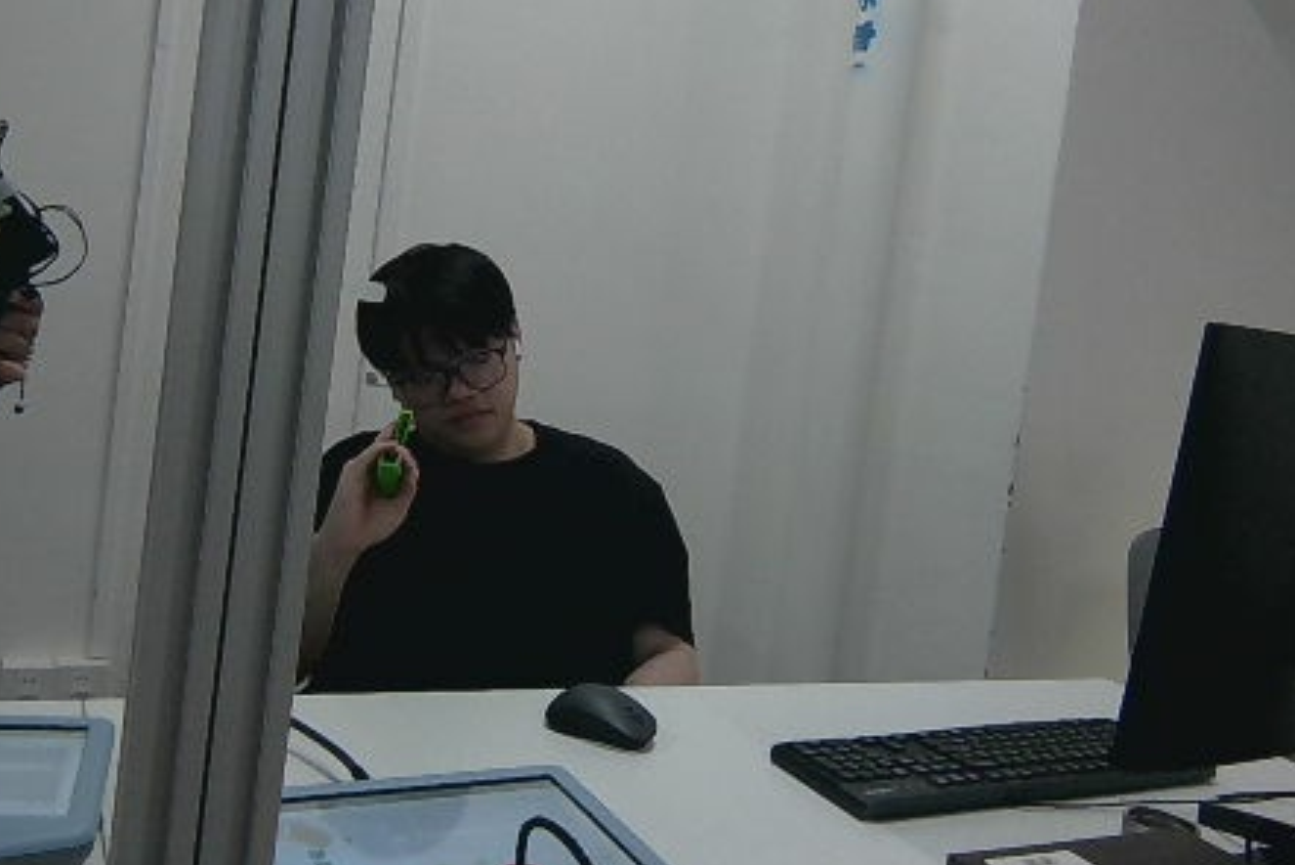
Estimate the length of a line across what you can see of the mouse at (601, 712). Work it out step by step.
Actual span ≈ 9.5 cm
Opposite edges: (555, 700), (654, 727)
Apparent span = √((654 − 555)² + (727 − 700)²) = 103 px
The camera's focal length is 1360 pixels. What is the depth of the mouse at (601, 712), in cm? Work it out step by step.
Distance = focal length × actual span ÷ apparent span = 1360 × 9.5 ÷ 103 = 125.4 cm
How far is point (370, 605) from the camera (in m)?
1.549
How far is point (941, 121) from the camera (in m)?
2.551
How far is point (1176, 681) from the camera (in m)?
0.934
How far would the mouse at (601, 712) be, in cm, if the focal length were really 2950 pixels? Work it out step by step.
Distance = focal length × actual span ÷ apparent span = 2950 × 9.5 ÷ 103 = 272.1 cm
